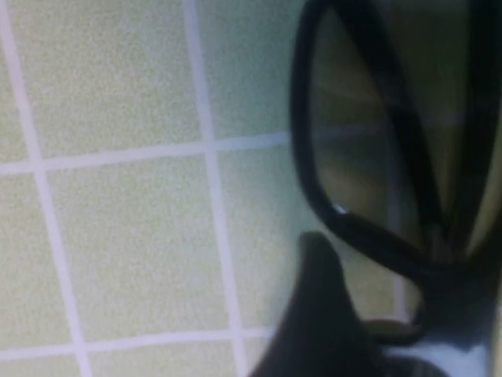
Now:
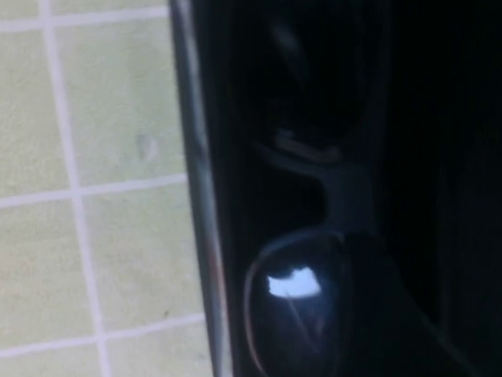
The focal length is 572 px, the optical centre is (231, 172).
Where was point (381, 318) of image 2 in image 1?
on the gripper
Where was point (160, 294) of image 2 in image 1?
out of view
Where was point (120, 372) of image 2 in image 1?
out of view
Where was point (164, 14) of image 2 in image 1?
out of view
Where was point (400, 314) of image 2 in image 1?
on the gripper
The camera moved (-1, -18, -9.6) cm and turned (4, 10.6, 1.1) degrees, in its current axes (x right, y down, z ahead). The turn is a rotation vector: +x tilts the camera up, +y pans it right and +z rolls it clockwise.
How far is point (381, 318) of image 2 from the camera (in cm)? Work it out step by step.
In image 1: it moves with the camera, so can't triangulate
Depth by eye ~ 6.9 cm
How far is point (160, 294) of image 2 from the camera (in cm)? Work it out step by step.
In image 1: out of view, so can't triangulate
Depth by eye ~ 17.9 cm
